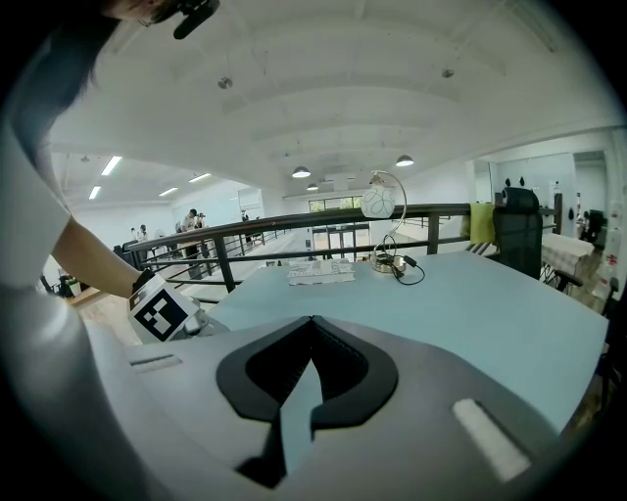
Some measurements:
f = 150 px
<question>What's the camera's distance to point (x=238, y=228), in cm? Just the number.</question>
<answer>84.5</answer>
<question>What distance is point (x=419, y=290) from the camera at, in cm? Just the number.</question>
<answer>39.7</answer>
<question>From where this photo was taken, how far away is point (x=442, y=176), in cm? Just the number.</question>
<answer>307.9</answer>
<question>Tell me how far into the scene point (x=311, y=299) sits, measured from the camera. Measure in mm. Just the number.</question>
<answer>441</answer>
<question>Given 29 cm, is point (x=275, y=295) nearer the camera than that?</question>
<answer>No</answer>
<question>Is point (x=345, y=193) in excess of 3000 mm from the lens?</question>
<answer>Yes</answer>
